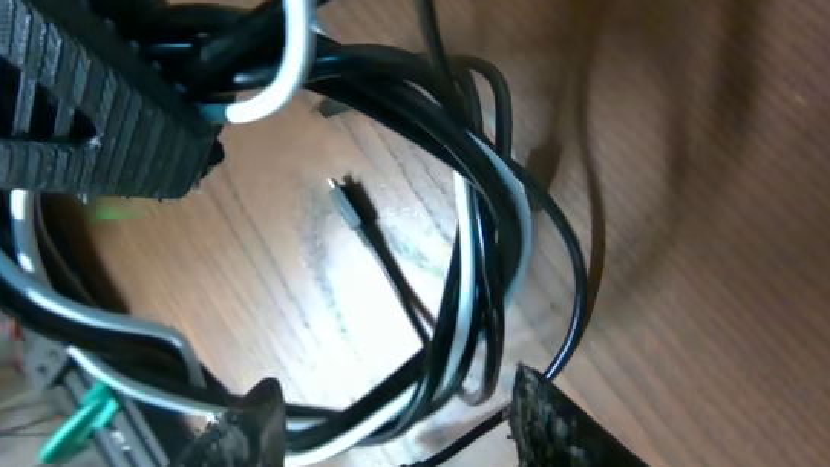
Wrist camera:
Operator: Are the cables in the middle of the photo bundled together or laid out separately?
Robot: Most of them are bundled together in a curved loop.
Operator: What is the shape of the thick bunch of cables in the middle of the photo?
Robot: Curved, like a loop
Operator: Am I to the right of the small plug located at [346, 201], meaning I should slide left? Return a boolean.
Robot: true
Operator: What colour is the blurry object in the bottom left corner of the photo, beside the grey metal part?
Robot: Green
Operator: Please estimate how far the small plug located at [346, 201] lies ahead of the gripper tips along its pointing axis. No need to be exact.
Robot: The small plug located at [346, 201] is 16 centimetres ahead.
